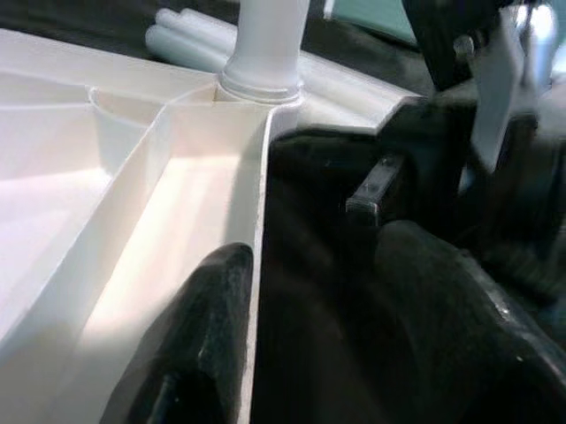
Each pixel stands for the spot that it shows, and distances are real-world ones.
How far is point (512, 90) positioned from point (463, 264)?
0.07 metres

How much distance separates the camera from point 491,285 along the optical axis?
67 millimetres

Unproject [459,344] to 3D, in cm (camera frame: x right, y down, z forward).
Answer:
(3.1, 2.3, 6.4)

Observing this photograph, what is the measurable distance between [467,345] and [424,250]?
0.02 m

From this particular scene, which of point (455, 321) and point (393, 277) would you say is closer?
point (455, 321)

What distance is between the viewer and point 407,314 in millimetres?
85

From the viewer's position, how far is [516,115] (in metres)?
0.11

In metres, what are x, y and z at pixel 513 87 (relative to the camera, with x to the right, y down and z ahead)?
(0.067, -0.038, 0.106)

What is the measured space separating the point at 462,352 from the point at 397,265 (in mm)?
30

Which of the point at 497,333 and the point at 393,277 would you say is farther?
the point at 393,277

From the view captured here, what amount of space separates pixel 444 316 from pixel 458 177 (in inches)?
2.71

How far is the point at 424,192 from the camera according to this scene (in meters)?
0.13

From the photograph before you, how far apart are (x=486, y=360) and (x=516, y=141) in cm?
7.7

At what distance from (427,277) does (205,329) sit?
47 mm

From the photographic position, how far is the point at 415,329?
80 mm

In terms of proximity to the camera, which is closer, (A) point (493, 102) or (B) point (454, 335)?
(B) point (454, 335)

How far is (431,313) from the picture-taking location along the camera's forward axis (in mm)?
73

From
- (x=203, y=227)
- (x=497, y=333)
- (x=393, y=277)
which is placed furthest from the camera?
(x=203, y=227)

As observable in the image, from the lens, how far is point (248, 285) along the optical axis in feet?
0.28

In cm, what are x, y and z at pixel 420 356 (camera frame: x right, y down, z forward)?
(2.9, 3.1, 7.7)

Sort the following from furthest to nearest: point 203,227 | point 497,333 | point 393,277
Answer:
1. point 203,227
2. point 393,277
3. point 497,333

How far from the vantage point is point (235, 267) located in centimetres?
8.3

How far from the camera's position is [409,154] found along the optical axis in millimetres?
135
